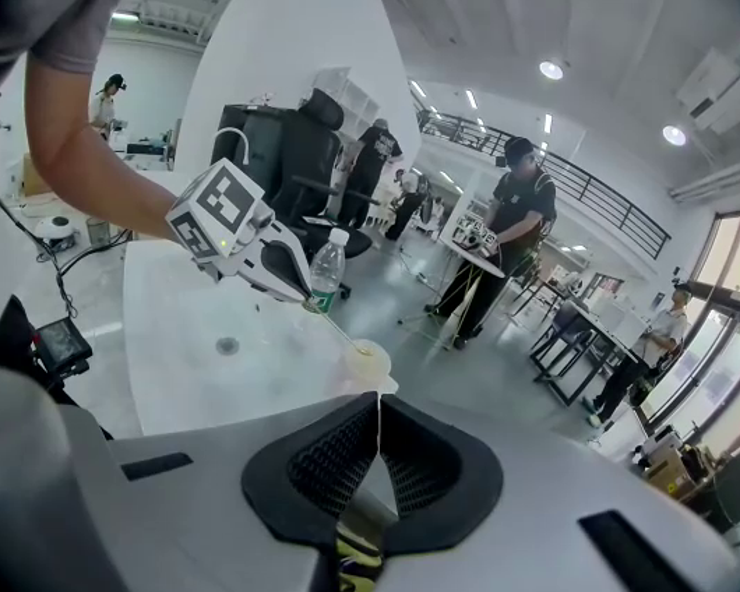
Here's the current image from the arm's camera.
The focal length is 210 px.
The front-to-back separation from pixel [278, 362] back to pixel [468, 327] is 1.12m.
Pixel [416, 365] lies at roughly 1.29m from the camera.
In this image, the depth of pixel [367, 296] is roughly 1.72m.
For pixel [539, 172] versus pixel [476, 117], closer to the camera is pixel [539, 172].
